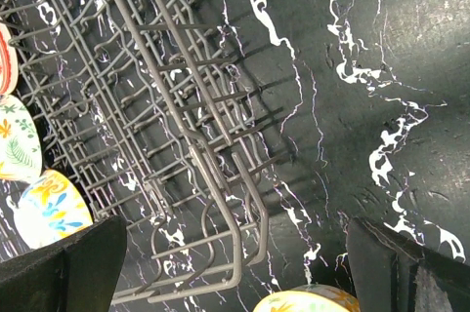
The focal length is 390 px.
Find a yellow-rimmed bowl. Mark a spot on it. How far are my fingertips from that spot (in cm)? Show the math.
Where the fingertips would meet: at (236, 222), depth ≈ 14.9 cm
Yellow-rimmed bowl: at (51, 210), depth ≈ 46.1 cm
Forward = object depth − fingertip depth = 46.1 − 14.9 = 31.2 cm
Right of the fingertips ≈ -24.1 cm
Down from the fingertips ≈ 2.1 cm
Total distance = √(forward² + right² + down²) = √(31.2² + (-24.1)² + 2.1²) = 39.5 cm
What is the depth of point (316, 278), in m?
0.350
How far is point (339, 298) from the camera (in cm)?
29.1
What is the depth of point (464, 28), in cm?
22.8
